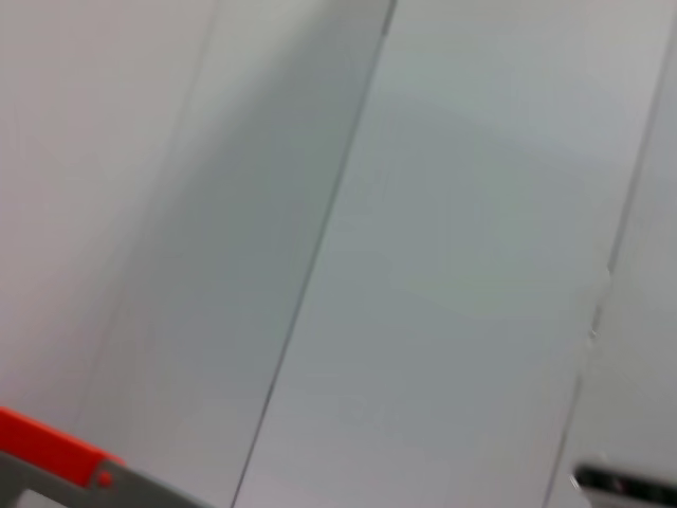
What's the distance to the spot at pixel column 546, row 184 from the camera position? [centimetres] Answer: 87.9 cm or so.
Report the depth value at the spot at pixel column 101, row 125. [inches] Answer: It's about 19.7 in away.
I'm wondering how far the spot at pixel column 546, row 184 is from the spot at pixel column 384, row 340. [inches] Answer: That's roughly 12.0 in.
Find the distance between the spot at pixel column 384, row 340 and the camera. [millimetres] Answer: Its depth is about 895 mm.
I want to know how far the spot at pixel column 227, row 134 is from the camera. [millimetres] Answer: The camera is 655 mm from the spot at pixel column 227, row 134.
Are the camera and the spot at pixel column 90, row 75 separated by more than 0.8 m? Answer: no
